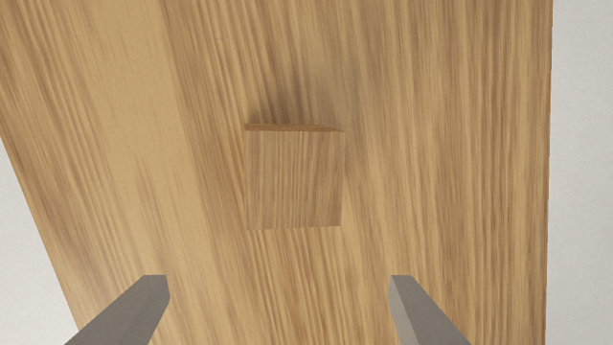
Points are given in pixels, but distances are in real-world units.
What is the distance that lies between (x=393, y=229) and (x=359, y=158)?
69 mm

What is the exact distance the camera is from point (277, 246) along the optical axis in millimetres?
252

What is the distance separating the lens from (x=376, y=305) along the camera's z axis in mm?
283

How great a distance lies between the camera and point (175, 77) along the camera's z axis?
8.36 inches

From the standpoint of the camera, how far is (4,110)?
19.7 centimetres

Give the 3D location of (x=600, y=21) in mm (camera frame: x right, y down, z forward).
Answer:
(242, -125, 268)

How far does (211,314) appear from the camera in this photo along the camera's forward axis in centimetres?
25.3

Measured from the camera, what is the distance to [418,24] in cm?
23.7

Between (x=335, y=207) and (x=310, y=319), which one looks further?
(x=310, y=319)

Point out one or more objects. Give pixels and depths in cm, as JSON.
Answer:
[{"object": "block", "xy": [292, 175], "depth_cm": 18.4}]

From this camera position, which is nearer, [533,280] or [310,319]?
[310,319]

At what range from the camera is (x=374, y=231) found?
0.27m

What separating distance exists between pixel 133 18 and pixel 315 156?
14.2 centimetres

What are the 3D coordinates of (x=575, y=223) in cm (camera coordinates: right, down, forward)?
(25.6, 4.9, 31.0)

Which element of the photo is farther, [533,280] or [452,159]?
[533,280]

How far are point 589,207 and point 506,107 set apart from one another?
14.3 cm

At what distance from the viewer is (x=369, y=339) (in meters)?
0.29

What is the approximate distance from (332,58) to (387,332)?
0.781 feet
